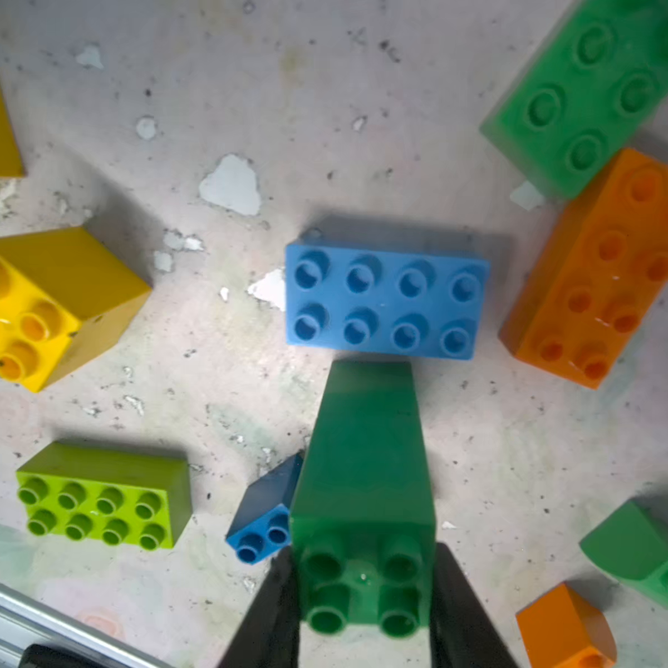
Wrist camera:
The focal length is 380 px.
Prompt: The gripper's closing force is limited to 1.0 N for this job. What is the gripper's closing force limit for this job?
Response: 1.0 N

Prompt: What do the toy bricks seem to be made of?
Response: Plastic

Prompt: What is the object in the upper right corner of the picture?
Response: A green toy brick

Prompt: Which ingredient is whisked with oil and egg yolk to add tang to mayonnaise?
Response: Vinegar or lemon juice

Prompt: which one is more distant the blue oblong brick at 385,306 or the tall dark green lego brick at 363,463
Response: the blue oblong brick

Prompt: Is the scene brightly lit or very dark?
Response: Brightly lit

